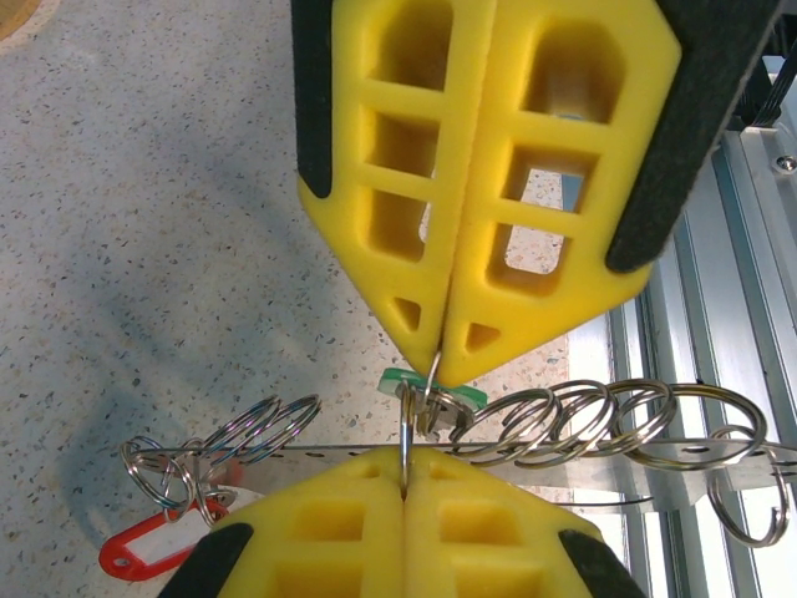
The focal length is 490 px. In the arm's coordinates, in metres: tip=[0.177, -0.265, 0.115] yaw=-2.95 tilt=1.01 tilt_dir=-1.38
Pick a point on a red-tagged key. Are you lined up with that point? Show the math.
Red-tagged key: at (153, 547)
Going straight down, the gripper lands at: (407, 529)
Error right in the image: about -0.090 m
Error up in the image: about -0.008 m
Image right, in the arm's axes = (cos(yaw), sin(yaw)) = (cos(-2.95), sin(-2.95)) = (-0.982, -0.190)
Image up, in the arm's axes = (-sin(yaw), cos(yaw)) = (0.190, -0.982)
Move = error right * image right + error up * image up = -0.090 * (-0.982, -0.190) + (-0.008) * (0.190, -0.982) = (0.087, 0.025) m
Goal = tip + move = (0.177, -0.265) + (0.087, 0.025) = (0.264, -0.240) m
Distance to move = sqrt(0.087^2 + 0.025^2) = 0.091 m
Lined up (within 0.02 m)? 0.091 >= 0.02, so no
